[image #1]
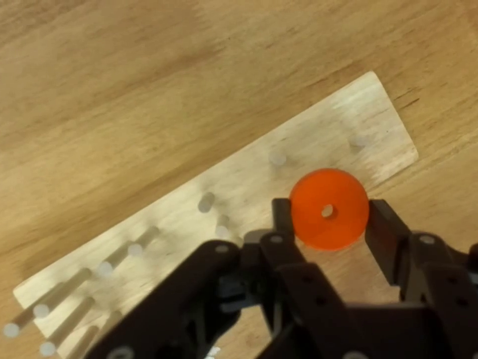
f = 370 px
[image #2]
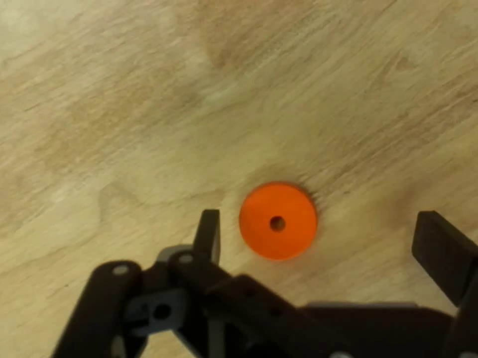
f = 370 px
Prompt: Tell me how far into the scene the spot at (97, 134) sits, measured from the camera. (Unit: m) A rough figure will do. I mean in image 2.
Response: Depth: 0.19 meters.

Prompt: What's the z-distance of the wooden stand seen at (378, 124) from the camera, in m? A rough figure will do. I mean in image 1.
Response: Somewhere near 0.19 meters.

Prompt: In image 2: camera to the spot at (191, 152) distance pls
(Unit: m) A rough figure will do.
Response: Approximately 0.18 meters.

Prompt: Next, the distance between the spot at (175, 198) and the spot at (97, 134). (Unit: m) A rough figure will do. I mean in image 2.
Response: I get 0.05 meters.

